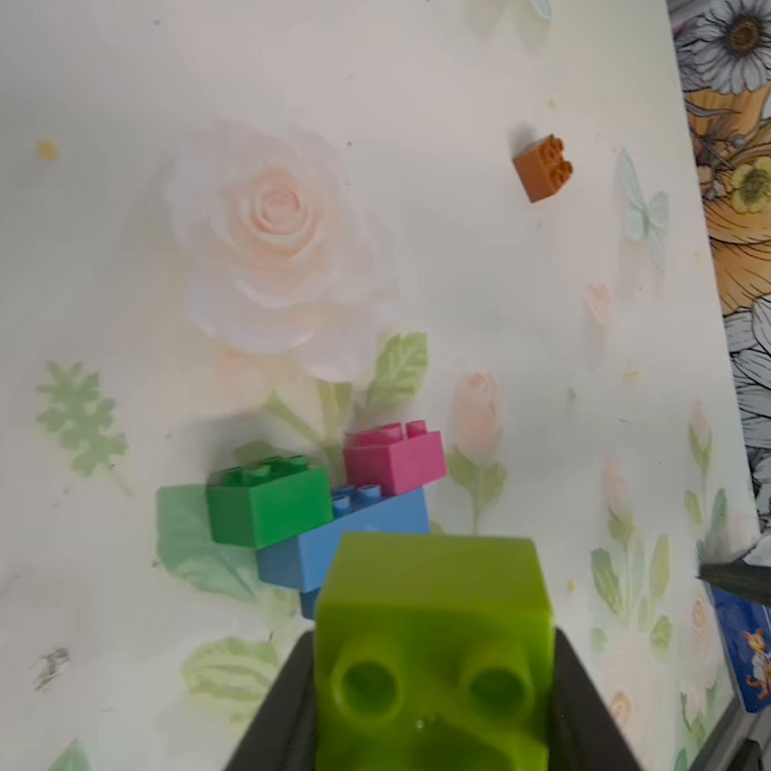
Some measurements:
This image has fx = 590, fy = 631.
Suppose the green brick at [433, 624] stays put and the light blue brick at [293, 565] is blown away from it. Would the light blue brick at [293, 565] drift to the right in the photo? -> No
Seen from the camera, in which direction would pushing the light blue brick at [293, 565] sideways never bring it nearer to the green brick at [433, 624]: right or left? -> Left
